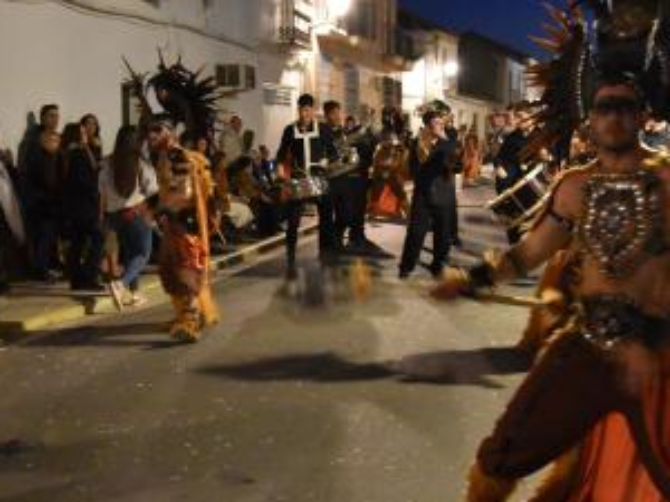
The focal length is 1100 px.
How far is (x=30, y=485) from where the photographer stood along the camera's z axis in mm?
5179

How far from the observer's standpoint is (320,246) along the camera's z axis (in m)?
14.2

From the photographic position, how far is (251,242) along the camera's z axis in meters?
16.4

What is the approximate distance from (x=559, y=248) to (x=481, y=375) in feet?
11.1

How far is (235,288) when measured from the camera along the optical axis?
11646 mm

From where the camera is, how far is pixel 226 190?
1528 centimetres

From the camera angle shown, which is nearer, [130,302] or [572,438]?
[572,438]

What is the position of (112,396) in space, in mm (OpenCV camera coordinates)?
(-1406, 918, 6904)

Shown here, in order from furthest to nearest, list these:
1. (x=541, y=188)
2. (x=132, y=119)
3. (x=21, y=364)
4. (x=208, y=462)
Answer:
(x=132, y=119)
(x=541, y=188)
(x=21, y=364)
(x=208, y=462)

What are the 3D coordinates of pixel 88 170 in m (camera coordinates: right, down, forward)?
(-2.55, -0.83, 11.29)

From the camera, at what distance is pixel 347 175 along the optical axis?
13.6 meters

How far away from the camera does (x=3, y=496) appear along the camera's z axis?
198 inches

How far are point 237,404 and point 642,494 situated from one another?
10.3ft

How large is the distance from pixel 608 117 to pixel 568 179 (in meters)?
0.32

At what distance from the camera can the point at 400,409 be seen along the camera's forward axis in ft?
21.3

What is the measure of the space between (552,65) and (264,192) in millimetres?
9361

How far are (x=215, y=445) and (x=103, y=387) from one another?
64.5 inches

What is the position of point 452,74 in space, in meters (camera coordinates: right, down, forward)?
(6.18, -9.32, 58.17)

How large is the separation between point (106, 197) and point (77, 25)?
5385 mm

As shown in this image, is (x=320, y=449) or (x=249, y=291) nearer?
(x=320, y=449)

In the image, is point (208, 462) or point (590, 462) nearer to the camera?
point (590, 462)

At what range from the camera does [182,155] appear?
8.73m

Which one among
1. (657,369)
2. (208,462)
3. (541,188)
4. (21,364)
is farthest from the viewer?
(541,188)
